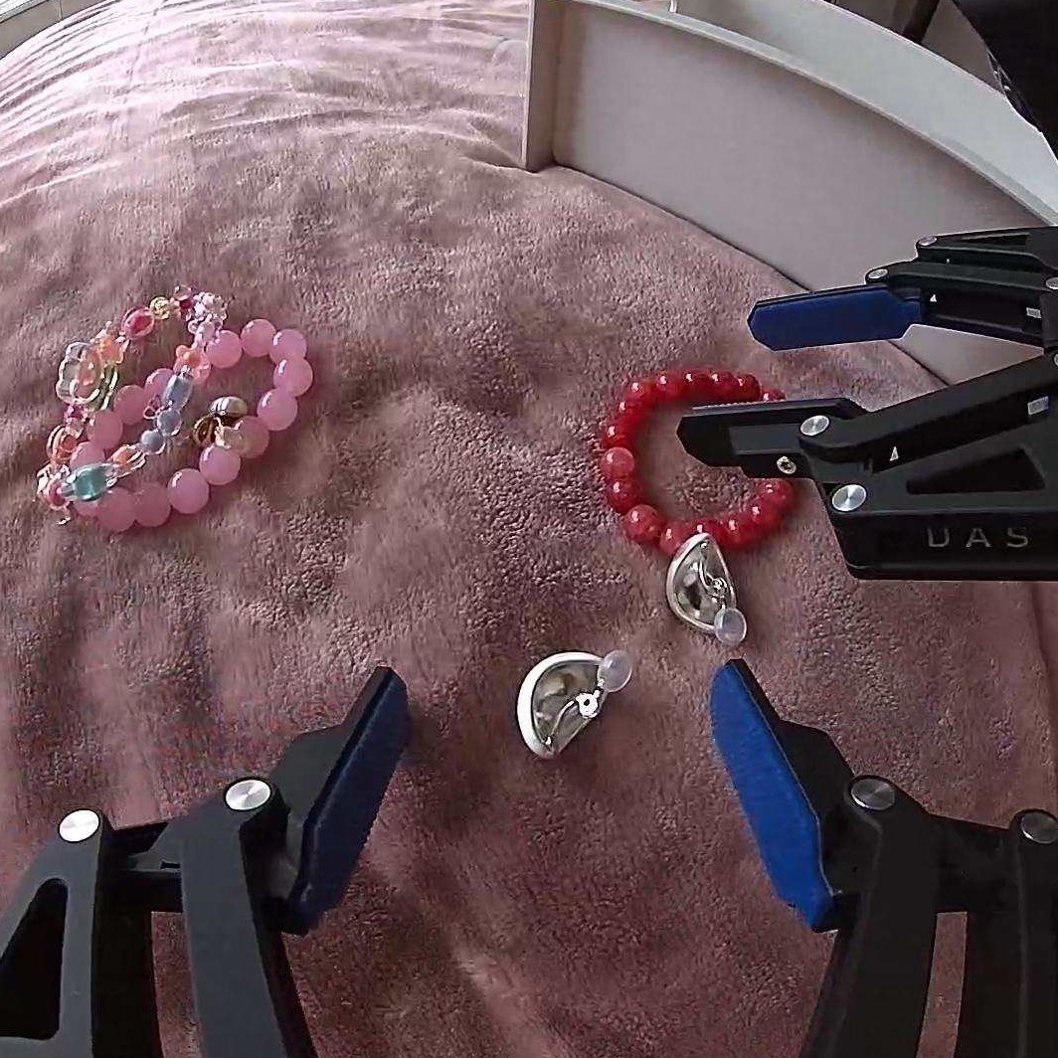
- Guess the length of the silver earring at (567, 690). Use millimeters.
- 24 mm
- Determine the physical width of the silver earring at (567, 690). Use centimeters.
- 1.7 cm
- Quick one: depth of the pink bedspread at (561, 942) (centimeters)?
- 10.9 cm
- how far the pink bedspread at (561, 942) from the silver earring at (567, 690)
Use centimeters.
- 5.8 cm
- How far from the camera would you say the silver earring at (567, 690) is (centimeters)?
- 13.3 cm
